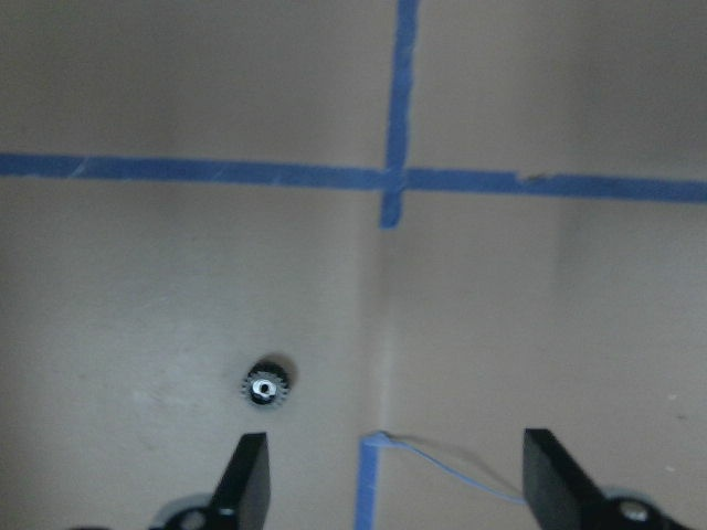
The estimated depth of point 37,168 from the camera is 0.228 metres.
Point 252,476 sits 0.126 metres from the camera.
The depth at point 245,385 is 0.248 metres.
Point 55,216 appears at a camera distance of 0.233 metres.
The distance separating point 55,216 and point 252,476 is roughly 0.171 metres.
Point 37,168 lies at a distance from point 454,18 of about 0.194 metres.
